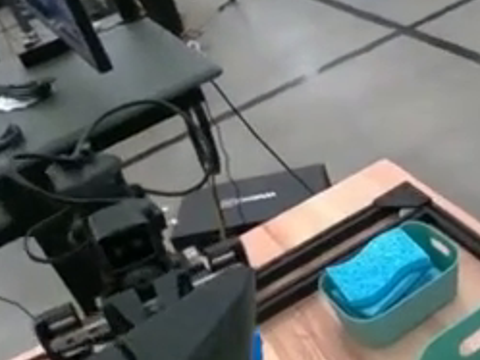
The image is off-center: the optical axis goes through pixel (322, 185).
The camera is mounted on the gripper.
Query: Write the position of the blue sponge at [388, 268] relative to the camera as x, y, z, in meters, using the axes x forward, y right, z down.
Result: (0.704, 0.073, 0.092)
